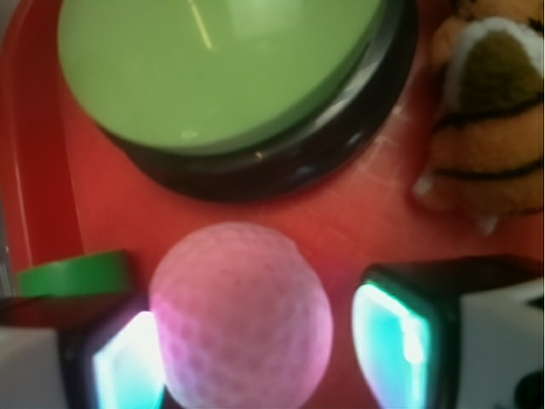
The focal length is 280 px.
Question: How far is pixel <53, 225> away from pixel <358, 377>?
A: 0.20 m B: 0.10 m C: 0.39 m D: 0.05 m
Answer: B

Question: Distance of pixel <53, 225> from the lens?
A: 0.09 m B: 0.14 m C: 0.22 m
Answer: A

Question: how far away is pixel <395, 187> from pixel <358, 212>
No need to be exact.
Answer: 0.01 m

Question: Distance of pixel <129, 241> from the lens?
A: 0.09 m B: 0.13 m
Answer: A

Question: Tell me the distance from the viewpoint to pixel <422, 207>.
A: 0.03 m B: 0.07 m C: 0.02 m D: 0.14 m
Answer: B

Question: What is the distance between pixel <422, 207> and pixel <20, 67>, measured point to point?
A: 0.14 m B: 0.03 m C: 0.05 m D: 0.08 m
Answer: A

